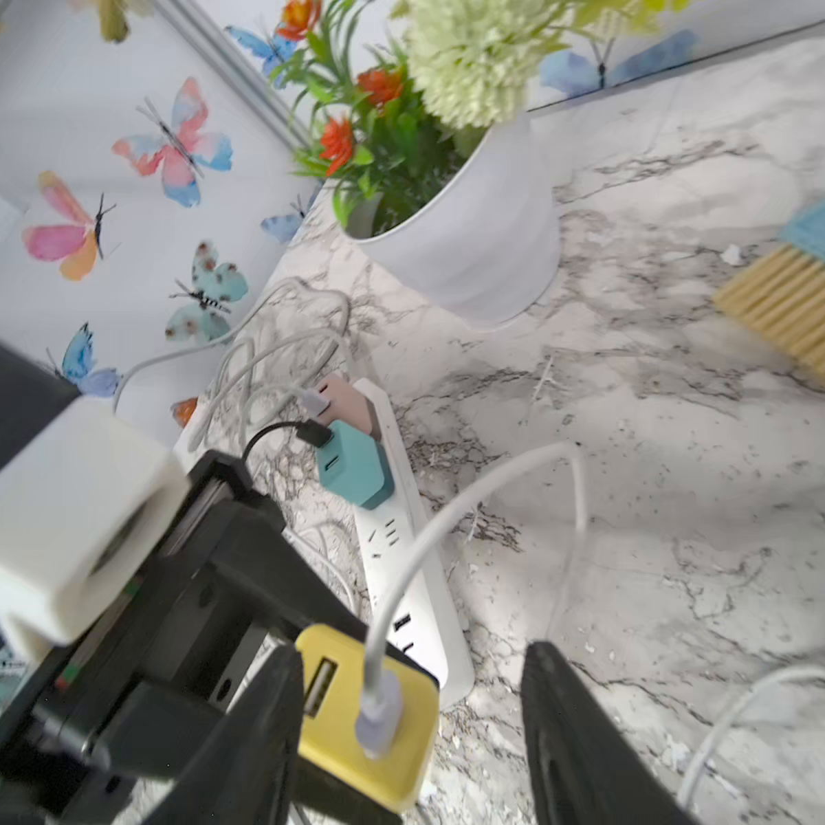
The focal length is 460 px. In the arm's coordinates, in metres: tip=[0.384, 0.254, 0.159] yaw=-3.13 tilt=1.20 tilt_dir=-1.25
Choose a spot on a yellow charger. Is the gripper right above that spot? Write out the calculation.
Yellow charger: pixel (384, 777)
Spot straight below the gripper: (627, 726)
Offset right in the picture: about -0.012 m
Offset up in the picture: about -0.016 m
Picture right, in the arm's axes = (cos(yaw), sin(yaw)) = (cos(-3.13), sin(-3.13)) = (-1.000, -0.012)
Picture up, in the arm's axes = (-sin(yaw), cos(yaw)) = (0.012, -1.000)
Move = offset right * picture right + offset up * picture up = -0.012 * (-1.000, -0.012) + (-0.016) * (0.012, -1.000) = (0.012, 0.016) m
Goal = tip + move = (0.384, 0.254) + (0.012, 0.016) = (0.396, 0.270) m
Length of the move = sqrt(0.012^2 + 0.016^2) = 0.02000 m
Lined up (within 0.02 m)? 0.02000 >= 0.02, so no
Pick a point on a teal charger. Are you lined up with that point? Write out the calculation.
Teal charger: pixel (352, 459)
Spot straight below the gripper: (627, 726)
Offset right in the picture: about -0.108 m
Offset up in the picture: about 0.128 m
Picture right, in the arm's axes = (cos(yaw), sin(yaw)) = (cos(-3.13), sin(-3.13)) = (-1.000, -0.012)
Picture up, in the arm's axes = (-sin(yaw), cos(yaw)) = (0.012, -1.000)
Move = offset right * picture right + offset up * picture up = -0.108 * (-1.000, -0.012) + 0.128 * (0.012, -1.000) = (0.110, -0.127) m
Goal = tip + move = (0.384, 0.254) + (0.110, -0.127) = (0.494, 0.127) m
Length of the move = sqrt(0.110^2 + (-0.127)^2) = 0.168 m
Lined up (within 0.02 m)? 0.168 >= 0.02, so no
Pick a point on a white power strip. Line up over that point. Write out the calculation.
White power strip: pixel (425, 634)
Spot straight below the gripper: (627, 726)
Offset right in the picture: about -0.084 m
Offset up in the picture: about 0.040 m
Picture right, in the arm's axes = (cos(yaw), sin(yaw)) = (cos(-3.13), sin(-3.13)) = (-1.000, -0.012)
Picture up, in the arm's axes = (-sin(yaw), cos(yaw)) = (0.012, -1.000)
Move = offset right * picture right + offset up * picture up = -0.084 * (-1.000, -0.012) + 0.040 * (0.012, -1.000) = (0.084, -0.039) m
Goal = tip + move = (0.384, 0.254) + (0.084, -0.039) = (0.468, 0.215) m
Length of the move = sqrt(0.084^2 + (-0.039)^2) = 0.093 m
Lined up before the move (within 0.02 m)? 0.093 >= 0.02, so no
